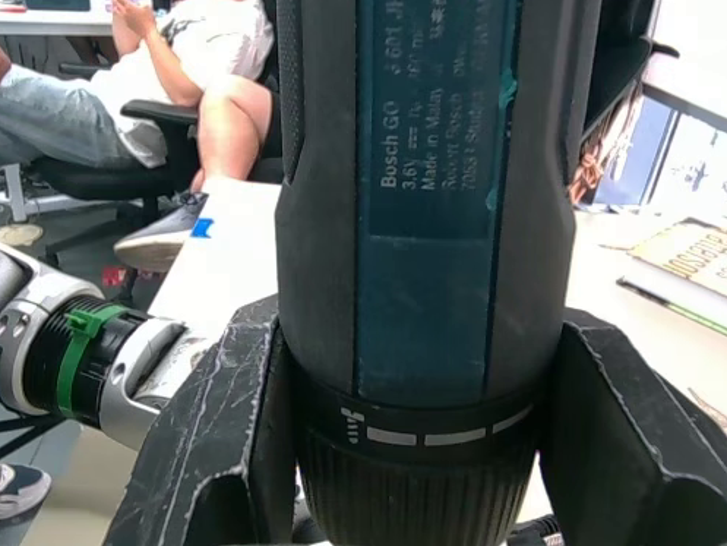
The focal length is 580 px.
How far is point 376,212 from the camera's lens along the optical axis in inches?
2.44

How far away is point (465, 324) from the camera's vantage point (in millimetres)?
66

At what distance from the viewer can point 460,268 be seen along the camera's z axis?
6.3 centimetres

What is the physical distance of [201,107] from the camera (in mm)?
1375

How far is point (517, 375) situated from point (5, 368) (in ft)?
0.802

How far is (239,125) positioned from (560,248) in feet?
4.410

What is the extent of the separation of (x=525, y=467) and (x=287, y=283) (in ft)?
0.144

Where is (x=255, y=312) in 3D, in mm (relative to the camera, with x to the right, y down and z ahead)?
(-15, 6, 84)

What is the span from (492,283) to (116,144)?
1604mm

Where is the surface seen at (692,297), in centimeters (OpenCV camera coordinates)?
(27.9, 2.1, 48.4)

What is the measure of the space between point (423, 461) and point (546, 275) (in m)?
0.028

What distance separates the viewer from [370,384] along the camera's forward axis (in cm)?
7.0

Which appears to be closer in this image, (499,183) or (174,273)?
(499,183)

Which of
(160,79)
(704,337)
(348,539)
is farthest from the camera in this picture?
(160,79)

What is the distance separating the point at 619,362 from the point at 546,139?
0.029 metres

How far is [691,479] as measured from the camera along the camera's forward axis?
0.057m

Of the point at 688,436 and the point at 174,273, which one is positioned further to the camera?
the point at 174,273

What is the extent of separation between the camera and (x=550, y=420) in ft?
0.272

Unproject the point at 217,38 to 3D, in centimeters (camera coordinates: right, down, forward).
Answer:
(-38.5, -61.9, 150.3)

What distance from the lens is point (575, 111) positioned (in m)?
0.062

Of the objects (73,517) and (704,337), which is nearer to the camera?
(73,517)

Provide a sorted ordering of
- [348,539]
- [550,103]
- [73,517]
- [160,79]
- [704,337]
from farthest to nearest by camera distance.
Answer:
1. [160,79]
2. [704,337]
3. [73,517]
4. [348,539]
5. [550,103]

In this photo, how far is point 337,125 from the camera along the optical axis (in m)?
0.061
